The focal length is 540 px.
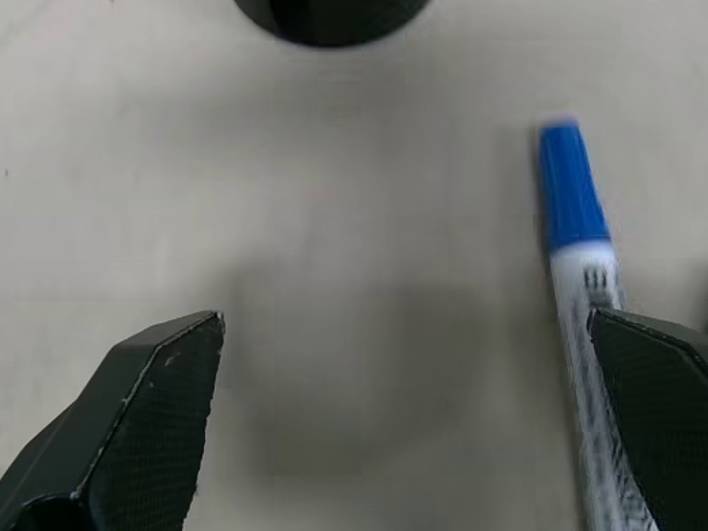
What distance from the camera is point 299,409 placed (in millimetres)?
106

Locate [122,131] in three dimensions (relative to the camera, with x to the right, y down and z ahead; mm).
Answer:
(-55, -32, 129)

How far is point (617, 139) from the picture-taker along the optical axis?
126 millimetres

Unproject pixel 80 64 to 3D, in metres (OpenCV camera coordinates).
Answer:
(-0.068, -0.051, 0.135)

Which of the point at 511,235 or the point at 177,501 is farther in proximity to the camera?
the point at 511,235

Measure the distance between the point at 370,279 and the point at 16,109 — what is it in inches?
3.81

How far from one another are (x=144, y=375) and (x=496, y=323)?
0.238 ft

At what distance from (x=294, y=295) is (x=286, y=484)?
3.8 centimetres

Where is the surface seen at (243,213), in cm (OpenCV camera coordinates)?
(-2.5, -1.2, 12.2)

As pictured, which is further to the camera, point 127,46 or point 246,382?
point 127,46

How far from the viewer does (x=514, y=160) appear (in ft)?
0.410

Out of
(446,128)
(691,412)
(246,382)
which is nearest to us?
(691,412)

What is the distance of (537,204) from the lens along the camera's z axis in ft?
0.400

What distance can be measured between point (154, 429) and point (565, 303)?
0.275ft

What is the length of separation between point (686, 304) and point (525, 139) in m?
0.052

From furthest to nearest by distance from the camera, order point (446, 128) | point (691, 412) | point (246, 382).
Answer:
point (446, 128), point (246, 382), point (691, 412)

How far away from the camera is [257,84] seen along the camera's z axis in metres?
0.133

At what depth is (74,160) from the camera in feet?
0.418

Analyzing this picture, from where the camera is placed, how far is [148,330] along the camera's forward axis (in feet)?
0.280

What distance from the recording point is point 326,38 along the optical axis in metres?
0.136

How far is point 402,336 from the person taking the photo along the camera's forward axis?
0.112m

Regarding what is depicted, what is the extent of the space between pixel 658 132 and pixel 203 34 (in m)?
0.115

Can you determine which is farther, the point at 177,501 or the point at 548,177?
the point at 548,177
